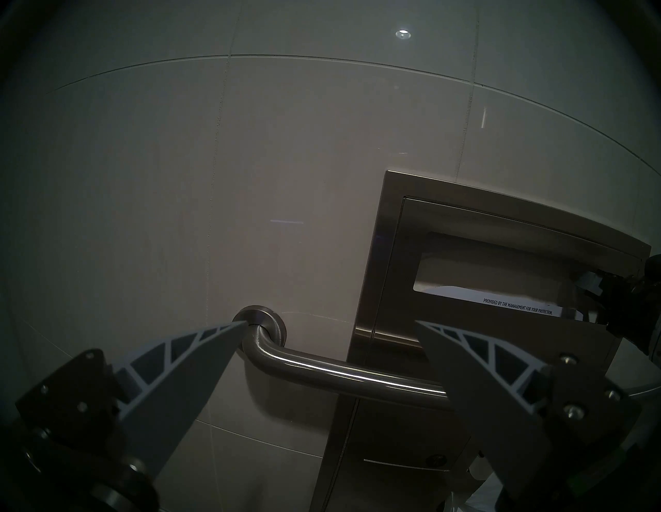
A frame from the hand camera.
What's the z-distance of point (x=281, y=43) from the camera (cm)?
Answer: roughly 27.7 centimetres
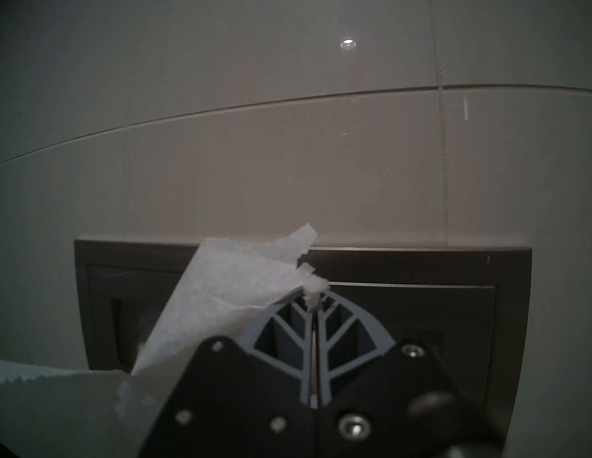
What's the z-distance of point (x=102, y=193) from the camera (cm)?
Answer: roughly 28.3 centimetres
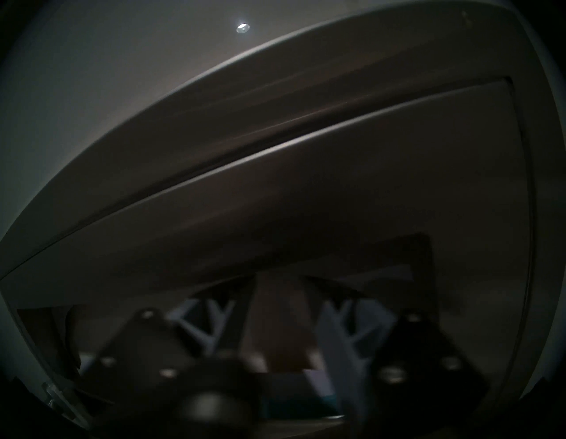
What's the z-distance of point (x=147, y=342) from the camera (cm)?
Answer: roughly 6.0 centimetres
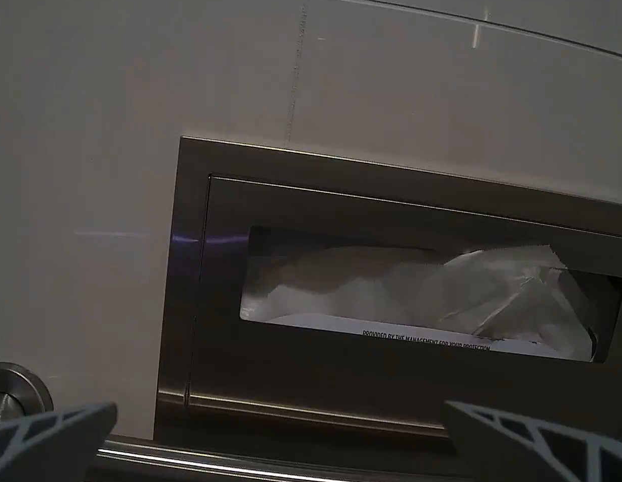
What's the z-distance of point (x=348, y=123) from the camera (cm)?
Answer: roughly 37.9 centimetres
